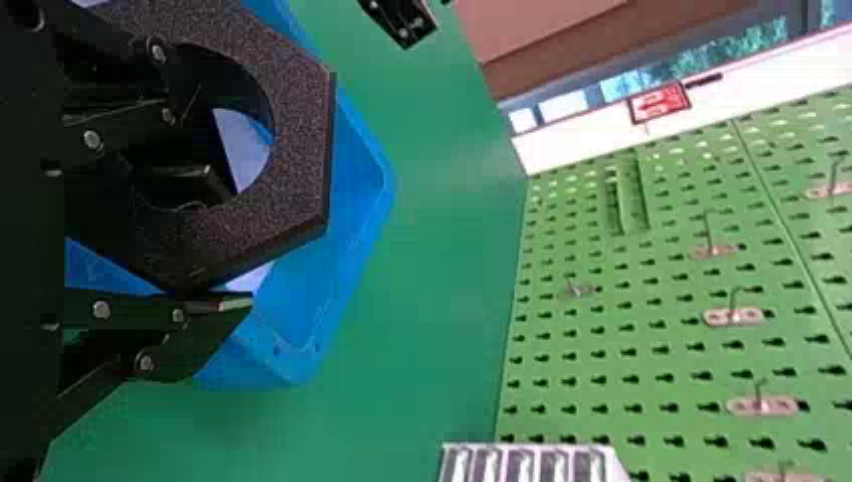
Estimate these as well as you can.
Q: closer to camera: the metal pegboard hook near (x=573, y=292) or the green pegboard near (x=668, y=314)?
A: The green pegboard.
